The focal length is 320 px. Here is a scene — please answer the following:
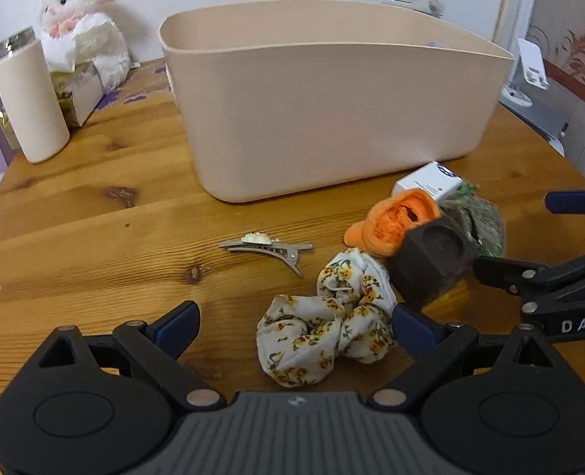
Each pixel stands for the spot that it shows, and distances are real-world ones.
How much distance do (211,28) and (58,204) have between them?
22.7cm

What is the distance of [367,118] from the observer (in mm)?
190

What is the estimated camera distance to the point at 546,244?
0.691 feet

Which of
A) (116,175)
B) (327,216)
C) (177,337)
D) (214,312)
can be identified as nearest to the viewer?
(177,337)

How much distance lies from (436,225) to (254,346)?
11.7 centimetres

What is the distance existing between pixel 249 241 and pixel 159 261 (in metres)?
0.064

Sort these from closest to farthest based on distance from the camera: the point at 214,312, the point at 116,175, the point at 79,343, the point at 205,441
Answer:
1. the point at 205,441
2. the point at 79,343
3. the point at 214,312
4. the point at 116,175

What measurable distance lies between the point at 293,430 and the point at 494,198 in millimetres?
276

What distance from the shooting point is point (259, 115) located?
0.165 metres

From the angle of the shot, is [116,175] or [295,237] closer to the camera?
[295,237]

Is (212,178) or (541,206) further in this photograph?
(541,206)

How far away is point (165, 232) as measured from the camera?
21.0 cm

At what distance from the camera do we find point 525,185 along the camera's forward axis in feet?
0.861

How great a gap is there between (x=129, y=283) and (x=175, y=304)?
3.7cm

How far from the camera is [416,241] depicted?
0.153 meters

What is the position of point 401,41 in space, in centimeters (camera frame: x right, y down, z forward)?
(13.6, -24.6, 32.8)

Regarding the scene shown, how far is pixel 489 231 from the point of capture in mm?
181

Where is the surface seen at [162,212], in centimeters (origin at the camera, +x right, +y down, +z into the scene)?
(-9.7, -1.8, 22.3)

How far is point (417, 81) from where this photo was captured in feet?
0.574

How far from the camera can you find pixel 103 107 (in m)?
0.351

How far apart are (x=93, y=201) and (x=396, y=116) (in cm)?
24.9

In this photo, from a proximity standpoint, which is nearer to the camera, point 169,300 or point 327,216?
point 169,300

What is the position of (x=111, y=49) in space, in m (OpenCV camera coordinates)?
(-0.277, -0.283, 0.363)
